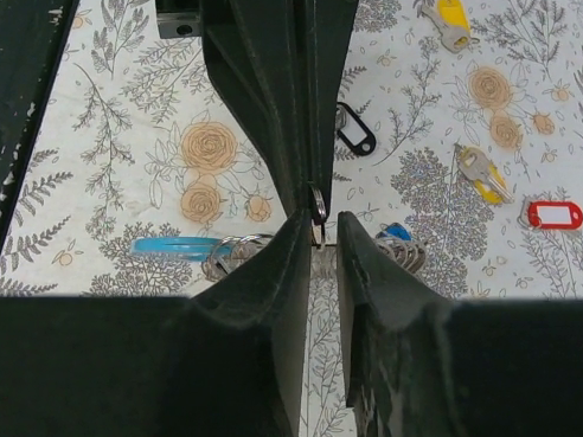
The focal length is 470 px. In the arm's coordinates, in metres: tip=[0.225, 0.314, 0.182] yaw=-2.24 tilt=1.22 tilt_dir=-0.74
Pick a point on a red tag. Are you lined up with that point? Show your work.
Red tag: at (546, 213)
Spot straight below the gripper: (274, 278)
Gap right in the image ≈ 0.211 m
Gap up in the image ≈ 0.052 m
Image right, in the arm's axes = (cos(yaw), sin(yaw)) = (cos(-2.24), sin(-2.24)) = (-0.620, -0.784)
Image up, in the arm's axes = (-sin(yaw), cos(yaw)) = (0.784, -0.620)
Move = gap right × image right + gap up × image up = 0.211 × (-0.620, -0.784) + 0.052 × (0.784, -0.620) = (-0.090, -0.198) m
Target = tip + move = (0.225, 0.314) + (-0.090, -0.198) = (0.135, 0.116) m
Length of the move = √((-0.090)² + (-0.198)²) = 0.217 m
Lined up (within 0.02 m)? 0.217 ≥ 0.02, so no
